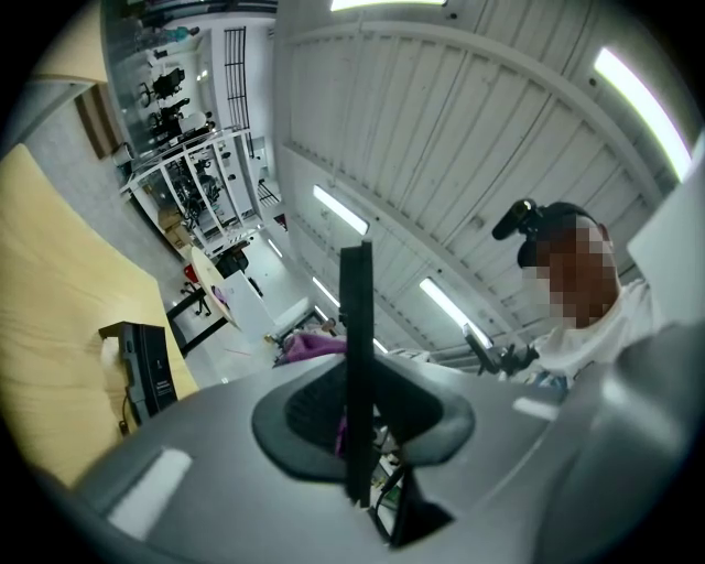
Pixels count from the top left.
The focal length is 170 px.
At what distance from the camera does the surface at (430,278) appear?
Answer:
6.1 feet.
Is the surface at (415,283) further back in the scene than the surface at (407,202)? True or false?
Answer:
True.
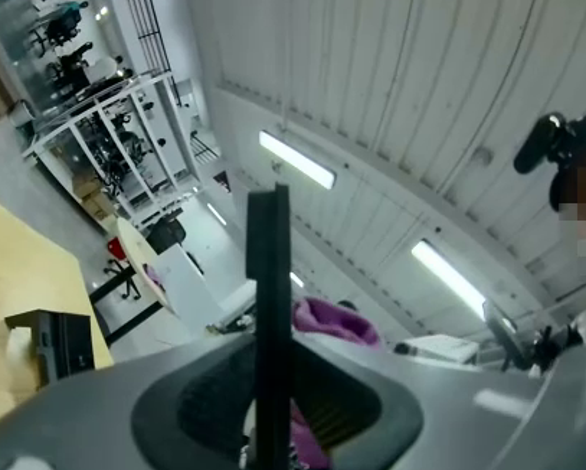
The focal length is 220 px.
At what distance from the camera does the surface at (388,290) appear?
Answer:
10.4 feet.
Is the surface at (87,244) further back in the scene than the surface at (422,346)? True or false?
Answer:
True.
